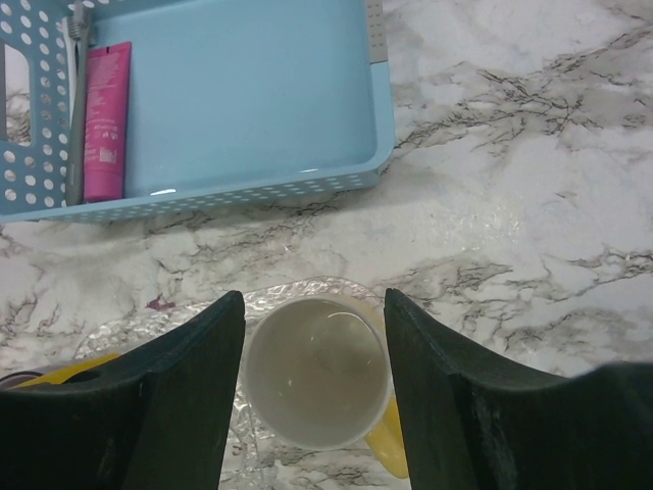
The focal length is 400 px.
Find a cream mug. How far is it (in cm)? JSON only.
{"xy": [318, 375], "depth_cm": 29.3}
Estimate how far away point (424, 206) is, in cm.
31.0
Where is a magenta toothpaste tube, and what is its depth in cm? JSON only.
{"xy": [107, 97], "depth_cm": 34.4}
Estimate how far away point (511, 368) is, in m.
0.08
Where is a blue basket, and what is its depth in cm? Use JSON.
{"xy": [261, 99], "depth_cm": 33.7}
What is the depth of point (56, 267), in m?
0.36
